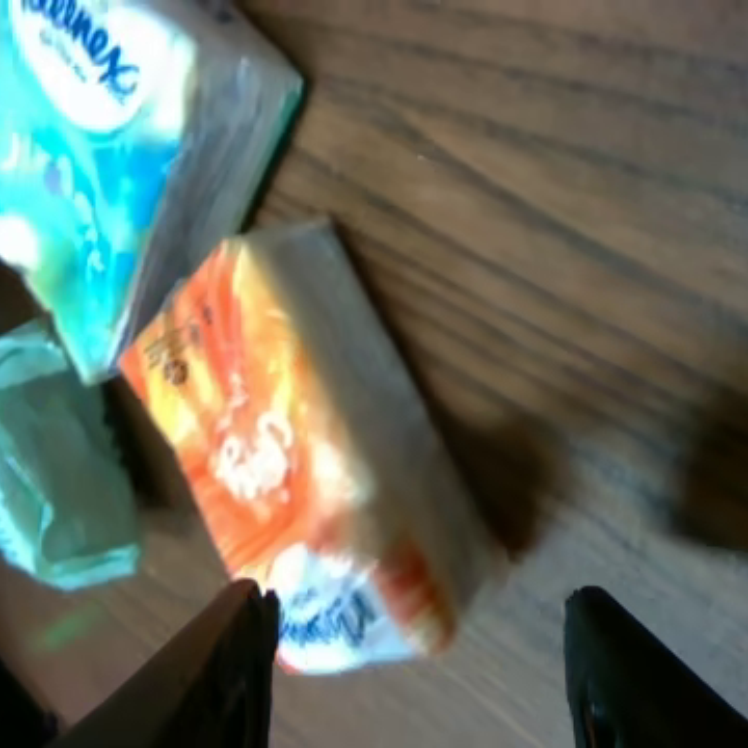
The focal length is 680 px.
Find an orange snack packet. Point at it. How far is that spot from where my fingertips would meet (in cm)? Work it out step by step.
Where the fingertips would meet: at (433, 618), depth ~ 9.5 cm
Orange snack packet: at (262, 366), depth ~ 10.8 cm
Forward = object depth - fingertip depth = 10.8 - 9.5 = 1.3 cm
Right of the fingertips ~ -2.7 cm
Down from the fingertips ~ -3.5 cm
Total distance = sqrt(forward**2 + right**2 + down**2) = sqrt(1.3**2 + (-2.7)**2 + (-3.5)**2) = 4.6 cm
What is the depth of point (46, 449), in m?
0.171
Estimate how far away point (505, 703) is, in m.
0.139
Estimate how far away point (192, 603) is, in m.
0.211
